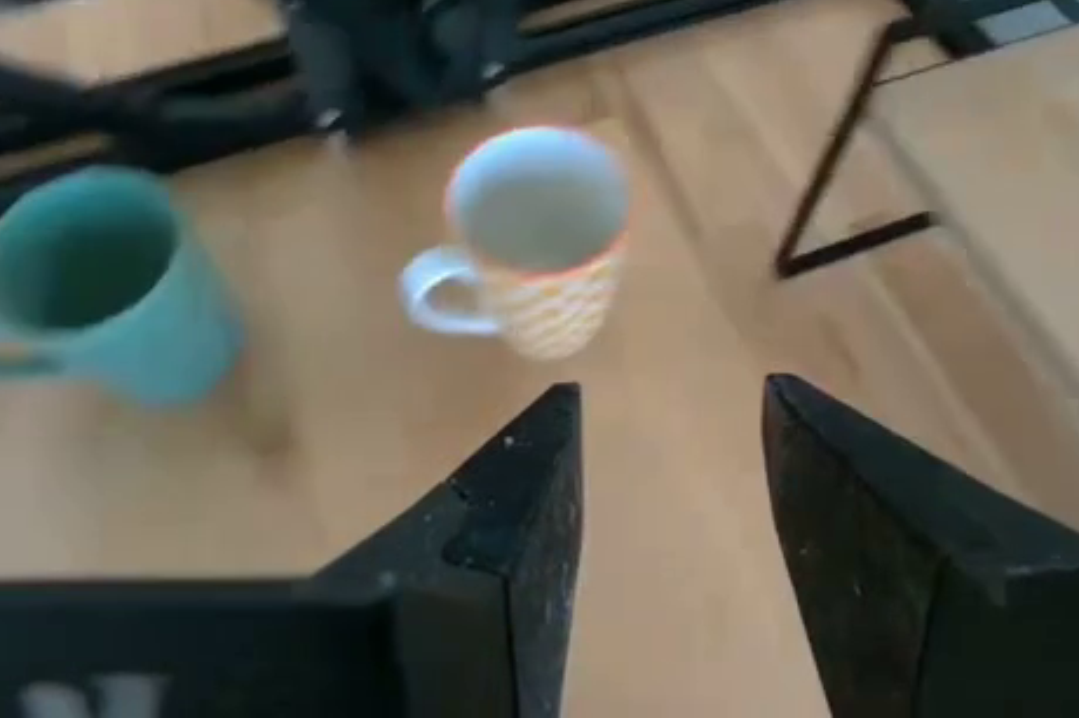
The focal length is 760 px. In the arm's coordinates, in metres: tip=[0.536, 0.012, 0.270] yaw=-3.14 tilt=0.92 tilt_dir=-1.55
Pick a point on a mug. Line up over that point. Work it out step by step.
Mug: at (535, 193)
Spot straight below the gripper: (625, 664)
Gap right in the picture ≈ -0.040 m
Gap up in the picture ≈ 0.191 m
Picture right, in the arm's axes = (cos(yaw), sin(yaw)) = (cos(-3.14), sin(-3.14)) = (-1.000, -0.002)
Picture up, in the arm's axes = (-sin(yaw), cos(yaw)) = (0.002, -1.000)
Move = gap right × picture right + gap up × picture up = -0.040 × (-1.000, -0.002) + 0.191 × (0.002, -1.000) = (0.040, -0.191) m
Goal = tip + move = (0.536, 0.012) + (0.040, -0.191) = (0.576, -0.179) m
Distance to move = √(0.040² + (-0.191)²) = 0.195 m
Already lined up (within 0.02 m)? 0.195 ≥ 0.02, so no
